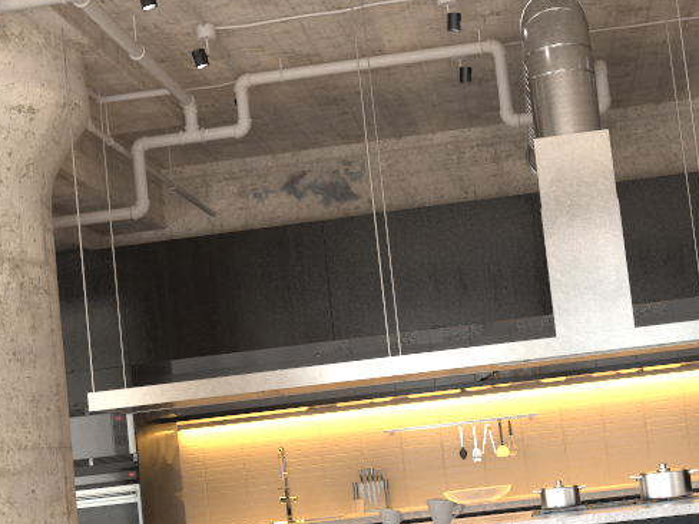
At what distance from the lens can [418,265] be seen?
28.7 feet

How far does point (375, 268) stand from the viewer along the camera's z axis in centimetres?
878

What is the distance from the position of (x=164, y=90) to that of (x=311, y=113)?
5.55 ft

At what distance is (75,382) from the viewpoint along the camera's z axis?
8993 mm

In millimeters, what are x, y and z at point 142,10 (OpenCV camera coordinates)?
(-1086, -1320, 6885)

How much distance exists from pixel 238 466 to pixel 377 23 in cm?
390

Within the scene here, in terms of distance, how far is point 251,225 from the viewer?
32.9 ft

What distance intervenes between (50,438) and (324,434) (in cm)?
349

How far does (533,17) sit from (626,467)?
4116 mm

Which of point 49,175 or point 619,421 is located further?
point 619,421

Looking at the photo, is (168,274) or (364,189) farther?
(364,189)

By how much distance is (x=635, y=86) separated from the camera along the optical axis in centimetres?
918

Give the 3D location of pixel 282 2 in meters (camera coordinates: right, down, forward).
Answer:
(-0.35, -1.39, 6.94)

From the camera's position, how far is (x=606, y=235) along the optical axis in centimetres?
611

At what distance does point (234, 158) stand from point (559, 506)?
4.78 m

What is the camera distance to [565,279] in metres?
6.12

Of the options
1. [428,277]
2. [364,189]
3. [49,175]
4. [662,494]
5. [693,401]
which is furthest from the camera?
[364,189]

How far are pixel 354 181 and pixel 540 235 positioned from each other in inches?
73.9

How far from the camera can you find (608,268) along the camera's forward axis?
6.09 meters

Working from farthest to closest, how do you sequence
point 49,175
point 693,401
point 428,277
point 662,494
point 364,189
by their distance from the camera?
point 364,189, point 693,401, point 428,277, point 49,175, point 662,494

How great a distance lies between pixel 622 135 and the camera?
968 centimetres

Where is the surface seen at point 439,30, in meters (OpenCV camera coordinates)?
(0.53, -1.37, 7.62)

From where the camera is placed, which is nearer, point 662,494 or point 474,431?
point 662,494
